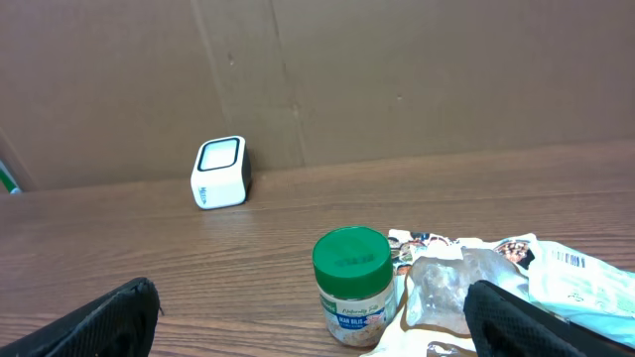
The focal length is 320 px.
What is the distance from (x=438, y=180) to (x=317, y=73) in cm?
27.5

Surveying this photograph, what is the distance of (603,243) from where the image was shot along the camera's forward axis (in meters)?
0.332

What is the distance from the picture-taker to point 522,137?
1.822ft

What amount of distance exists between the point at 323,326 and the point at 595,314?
0.211 metres

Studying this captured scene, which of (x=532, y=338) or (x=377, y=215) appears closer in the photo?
(x=532, y=338)

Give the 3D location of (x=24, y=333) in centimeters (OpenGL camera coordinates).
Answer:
(-33.1, -17.9, -36.5)

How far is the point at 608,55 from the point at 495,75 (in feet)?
0.502

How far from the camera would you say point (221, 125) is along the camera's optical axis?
65.6 centimetres

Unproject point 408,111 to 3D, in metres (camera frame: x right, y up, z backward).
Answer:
(0.167, 0.116, -0.572)

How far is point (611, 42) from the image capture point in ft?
1.544

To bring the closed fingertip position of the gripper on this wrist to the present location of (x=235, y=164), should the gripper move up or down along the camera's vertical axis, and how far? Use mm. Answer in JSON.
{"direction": "up", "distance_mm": 57}

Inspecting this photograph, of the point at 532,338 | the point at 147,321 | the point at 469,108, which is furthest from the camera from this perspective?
the point at 469,108

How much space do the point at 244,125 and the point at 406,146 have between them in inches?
12.53

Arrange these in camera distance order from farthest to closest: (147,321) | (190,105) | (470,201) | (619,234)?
(190,105)
(470,201)
(619,234)
(147,321)

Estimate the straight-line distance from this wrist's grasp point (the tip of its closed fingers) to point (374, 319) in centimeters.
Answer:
19.0

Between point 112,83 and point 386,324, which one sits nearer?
point 386,324

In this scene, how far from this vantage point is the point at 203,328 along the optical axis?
326 millimetres

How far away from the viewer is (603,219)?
1.194ft

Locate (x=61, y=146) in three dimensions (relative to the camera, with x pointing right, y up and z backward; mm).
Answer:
(-616, 75, -774)

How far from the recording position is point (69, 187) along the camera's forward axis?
0.829m

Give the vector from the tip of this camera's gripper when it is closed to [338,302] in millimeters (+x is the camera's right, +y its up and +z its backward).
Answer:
(19, -65, -160)

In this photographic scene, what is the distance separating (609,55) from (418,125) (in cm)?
28.9

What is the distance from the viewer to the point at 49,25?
2.072 feet

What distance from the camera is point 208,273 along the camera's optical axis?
0.405m

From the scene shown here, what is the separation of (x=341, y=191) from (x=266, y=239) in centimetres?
15.5

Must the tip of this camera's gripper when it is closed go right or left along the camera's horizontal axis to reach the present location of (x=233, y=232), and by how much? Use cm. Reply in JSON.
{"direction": "left", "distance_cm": 12.0}

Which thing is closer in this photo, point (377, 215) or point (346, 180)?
point (377, 215)
